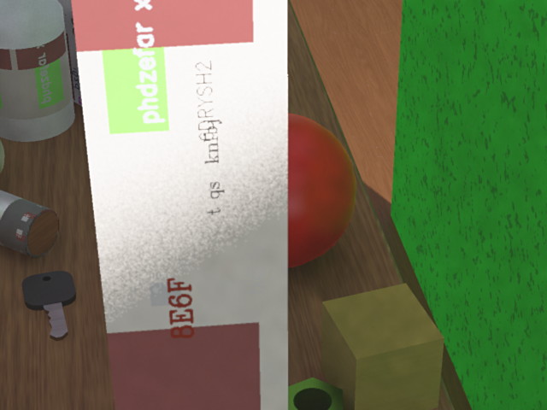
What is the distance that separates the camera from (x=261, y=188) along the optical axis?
0.334 metres

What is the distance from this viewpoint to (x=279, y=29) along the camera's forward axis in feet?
1.011

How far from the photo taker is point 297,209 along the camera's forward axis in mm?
590

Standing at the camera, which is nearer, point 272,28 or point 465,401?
point 272,28

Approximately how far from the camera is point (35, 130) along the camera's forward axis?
0.733 meters

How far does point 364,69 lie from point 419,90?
0.595 meters

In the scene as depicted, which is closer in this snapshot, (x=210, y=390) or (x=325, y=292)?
(x=210, y=390)

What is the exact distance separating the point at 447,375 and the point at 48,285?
38.80 inches

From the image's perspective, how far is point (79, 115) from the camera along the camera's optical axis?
0.761m

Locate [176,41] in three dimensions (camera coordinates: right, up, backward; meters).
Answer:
(-0.023, 0.040, -0.307)

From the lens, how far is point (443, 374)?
5.046 ft

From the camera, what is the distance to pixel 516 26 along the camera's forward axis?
120.0 centimetres

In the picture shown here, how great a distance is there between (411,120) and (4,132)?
96.5cm

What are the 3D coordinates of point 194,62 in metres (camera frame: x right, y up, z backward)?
(-0.019, 0.035, -0.311)

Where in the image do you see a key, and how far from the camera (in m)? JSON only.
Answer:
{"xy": [50, 298], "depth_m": 0.612}

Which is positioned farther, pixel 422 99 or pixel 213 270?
pixel 422 99

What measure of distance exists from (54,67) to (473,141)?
2.423 feet

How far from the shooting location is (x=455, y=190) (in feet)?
4.803
